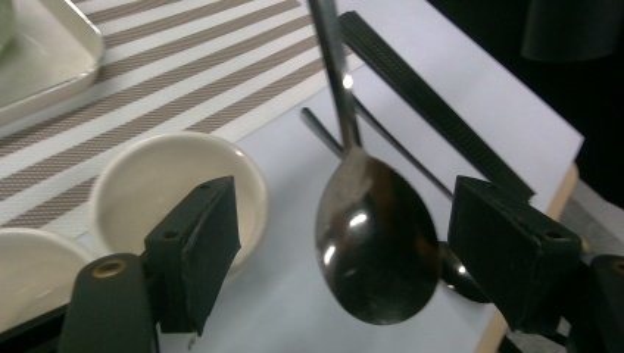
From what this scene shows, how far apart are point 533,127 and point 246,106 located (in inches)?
11.56

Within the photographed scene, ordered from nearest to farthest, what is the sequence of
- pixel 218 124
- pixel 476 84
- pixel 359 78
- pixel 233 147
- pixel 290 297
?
pixel 233 147 < pixel 290 297 < pixel 218 124 < pixel 359 78 < pixel 476 84

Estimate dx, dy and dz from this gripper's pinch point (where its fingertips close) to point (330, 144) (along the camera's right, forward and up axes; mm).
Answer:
(4, 125, 31)

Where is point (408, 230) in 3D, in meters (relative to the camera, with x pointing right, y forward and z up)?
(0.028, 0.092, -0.016)

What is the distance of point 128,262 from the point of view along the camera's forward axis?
2.55 inches

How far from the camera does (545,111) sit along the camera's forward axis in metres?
0.349

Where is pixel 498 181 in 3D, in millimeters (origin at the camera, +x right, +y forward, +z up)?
(159, 273, -4)

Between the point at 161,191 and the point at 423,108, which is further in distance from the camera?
the point at 423,108

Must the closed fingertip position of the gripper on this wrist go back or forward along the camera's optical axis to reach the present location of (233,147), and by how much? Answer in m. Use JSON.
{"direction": "forward", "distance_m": 0.022}

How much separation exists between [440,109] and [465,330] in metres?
0.183

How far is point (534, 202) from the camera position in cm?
27.9

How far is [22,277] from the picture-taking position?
0.399 feet

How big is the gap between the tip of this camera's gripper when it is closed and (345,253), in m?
0.026

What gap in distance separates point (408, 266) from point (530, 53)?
0.080 metres

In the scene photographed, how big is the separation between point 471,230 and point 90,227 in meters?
0.120

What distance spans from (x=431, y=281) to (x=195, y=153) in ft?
0.343

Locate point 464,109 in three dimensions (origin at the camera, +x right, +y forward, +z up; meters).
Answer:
(0.146, 0.306, 0.065)

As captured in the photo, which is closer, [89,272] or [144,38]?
[89,272]

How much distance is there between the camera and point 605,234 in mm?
1369

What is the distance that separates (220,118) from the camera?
0.219m

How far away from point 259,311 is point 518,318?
0.134 m

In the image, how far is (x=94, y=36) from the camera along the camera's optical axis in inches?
7.75

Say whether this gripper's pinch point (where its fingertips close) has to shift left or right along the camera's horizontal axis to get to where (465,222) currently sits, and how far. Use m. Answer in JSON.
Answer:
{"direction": "right", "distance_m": 0.035}

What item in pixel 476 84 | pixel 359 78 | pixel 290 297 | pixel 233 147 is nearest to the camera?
pixel 233 147

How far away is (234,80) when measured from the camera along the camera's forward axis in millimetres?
237

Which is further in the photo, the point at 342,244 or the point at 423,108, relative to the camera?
the point at 423,108

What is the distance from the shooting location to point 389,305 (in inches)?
3.68
